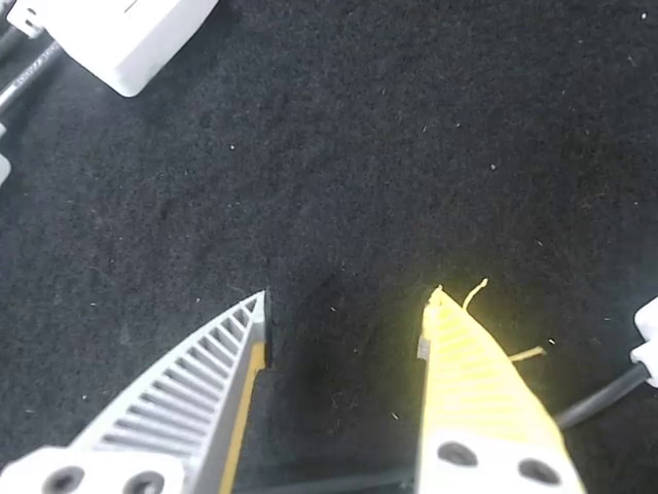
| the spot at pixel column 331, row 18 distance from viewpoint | 6.3 inches. |
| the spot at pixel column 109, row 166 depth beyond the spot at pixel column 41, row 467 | 3.2 inches. |
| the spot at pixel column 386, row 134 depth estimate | 6.0 inches. |
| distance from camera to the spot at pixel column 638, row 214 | 5.8 inches. |
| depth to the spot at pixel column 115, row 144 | 6.0 inches. |
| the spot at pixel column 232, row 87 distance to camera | 6.1 inches. |
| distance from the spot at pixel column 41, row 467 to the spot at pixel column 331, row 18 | 5.8 inches. |
